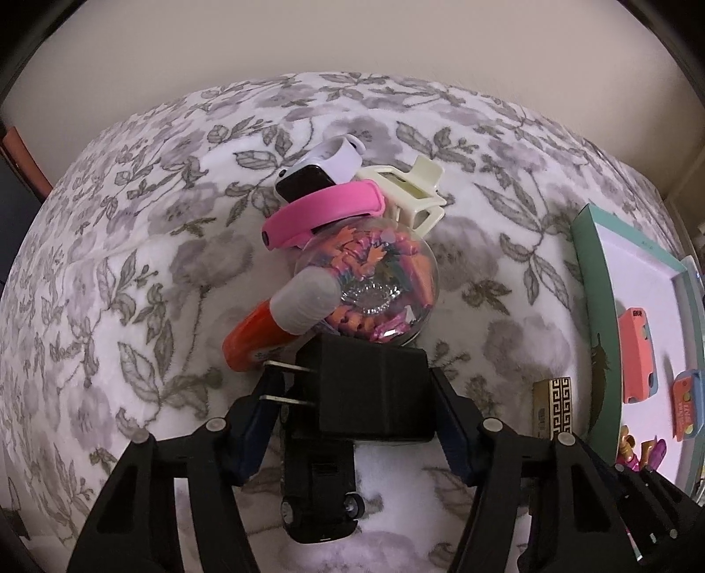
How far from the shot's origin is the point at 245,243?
0.538 feet

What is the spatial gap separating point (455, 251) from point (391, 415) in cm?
11.3

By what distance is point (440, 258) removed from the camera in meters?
0.155

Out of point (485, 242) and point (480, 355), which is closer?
point (480, 355)

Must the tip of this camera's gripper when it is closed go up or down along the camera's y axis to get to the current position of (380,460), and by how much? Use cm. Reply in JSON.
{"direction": "down", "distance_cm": 4.1}

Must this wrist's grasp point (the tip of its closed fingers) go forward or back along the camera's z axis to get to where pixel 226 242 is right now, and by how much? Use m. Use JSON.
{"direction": "forward", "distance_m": 0.035}

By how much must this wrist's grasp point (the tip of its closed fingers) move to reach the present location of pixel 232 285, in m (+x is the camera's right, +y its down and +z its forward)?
(-0.071, -0.045, 0.022)

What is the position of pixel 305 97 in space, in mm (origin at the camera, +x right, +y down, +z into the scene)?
(-53, -238, 243)

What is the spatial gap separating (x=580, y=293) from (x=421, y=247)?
0.135 metres

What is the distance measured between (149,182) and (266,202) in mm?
163

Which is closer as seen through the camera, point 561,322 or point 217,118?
point 561,322

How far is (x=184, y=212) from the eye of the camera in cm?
18.0

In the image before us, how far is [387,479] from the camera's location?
111 mm

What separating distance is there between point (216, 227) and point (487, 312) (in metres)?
0.187

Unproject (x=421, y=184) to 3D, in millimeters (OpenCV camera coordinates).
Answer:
(43, -73, 152)

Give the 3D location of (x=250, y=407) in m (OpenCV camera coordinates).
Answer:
(-0.034, 0.035, 0.082)

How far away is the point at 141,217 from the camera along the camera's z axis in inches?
7.23

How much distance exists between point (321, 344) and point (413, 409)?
0.041 metres

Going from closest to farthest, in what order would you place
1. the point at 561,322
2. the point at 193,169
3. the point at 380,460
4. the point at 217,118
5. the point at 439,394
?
the point at 439,394 → the point at 380,460 → the point at 561,322 → the point at 193,169 → the point at 217,118

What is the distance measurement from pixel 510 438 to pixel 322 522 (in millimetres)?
75

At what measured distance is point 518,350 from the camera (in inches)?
5.20

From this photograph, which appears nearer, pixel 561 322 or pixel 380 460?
pixel 380 460

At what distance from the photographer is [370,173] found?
14.6cm

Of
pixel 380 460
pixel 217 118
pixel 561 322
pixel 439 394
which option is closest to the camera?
pixel 439 394

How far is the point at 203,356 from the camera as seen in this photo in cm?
13.6

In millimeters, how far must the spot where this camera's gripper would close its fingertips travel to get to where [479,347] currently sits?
71

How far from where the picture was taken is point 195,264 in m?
0.160
